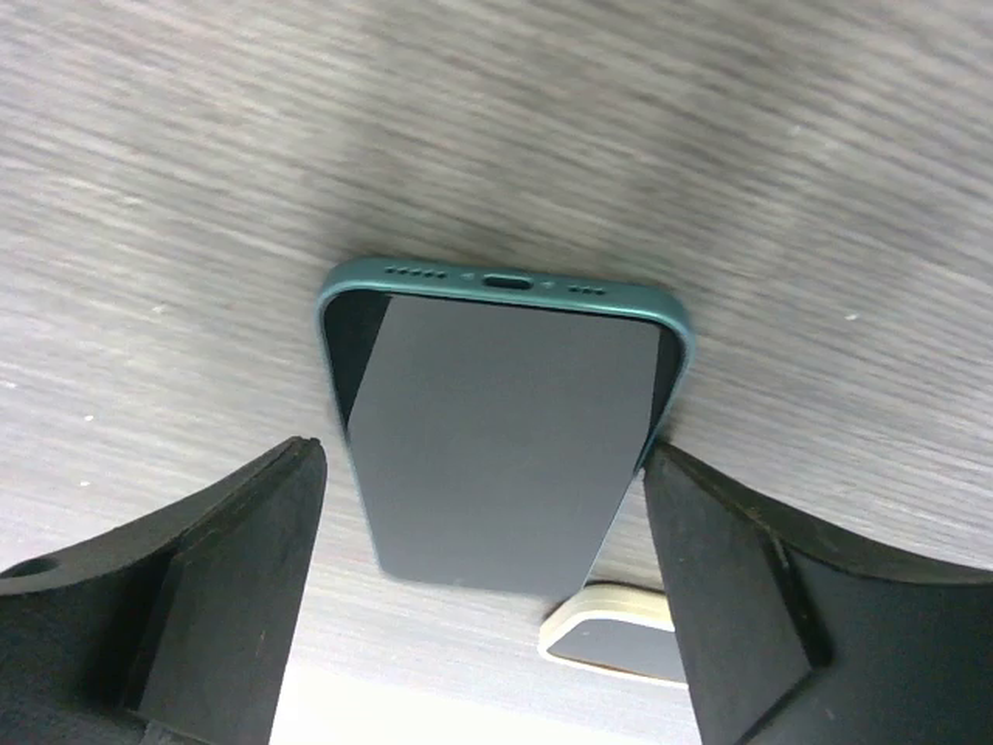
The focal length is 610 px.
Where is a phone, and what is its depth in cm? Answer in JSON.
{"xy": [501, 395], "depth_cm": 13.1}
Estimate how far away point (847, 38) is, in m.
0.073
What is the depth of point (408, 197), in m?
0.101
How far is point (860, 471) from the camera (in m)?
0.145
